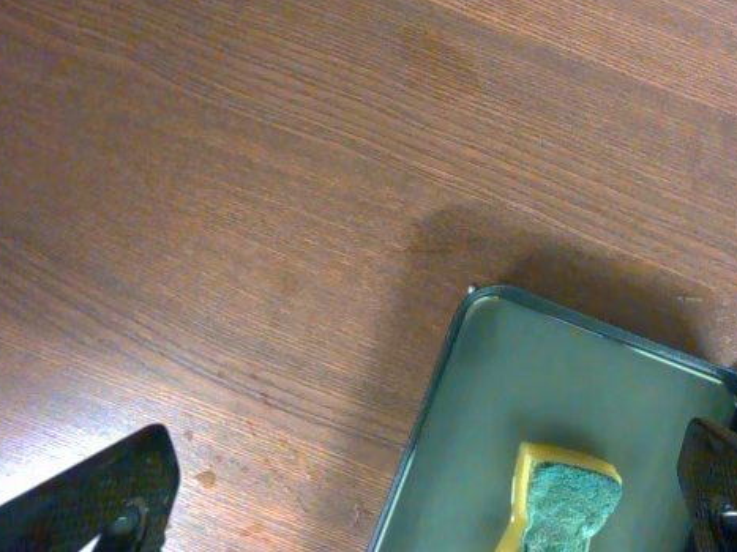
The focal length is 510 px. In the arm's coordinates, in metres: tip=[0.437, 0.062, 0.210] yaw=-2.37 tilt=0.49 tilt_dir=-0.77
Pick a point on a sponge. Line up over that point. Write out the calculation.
Sponge: at (565, 483)
Spot straight below the gripper: (435, 337)
Gap right in the picture ~ 0.073 m
Gap up in the picture ~ -0.077 m
Picture right, in the arm's axes = (cos(yaw), sin(yaw)) = (cos(-2.37), sin(-2.37)) = (-0.717, -0.697)
Picture up, in the arm's axes = (-sin(yaw), cos(yaw)) = (0.697, -0.717)
Move = gap right * picture right + gap up * picture up = 0.073 * (-0.717, -0.697) + (-0.077) * (0.697, -0.717) = (-0.106, 0.004) m
New position = tip + move = (0.437, 0.062) + (-0.106, 0.004) = (0.331, 0.066) m
Distance to move = sqrt((-0.106)**2 + 0.004**2) = 0.106 m
Lined up already (within 0.02 m)? 0.106 >= 0.02, so no
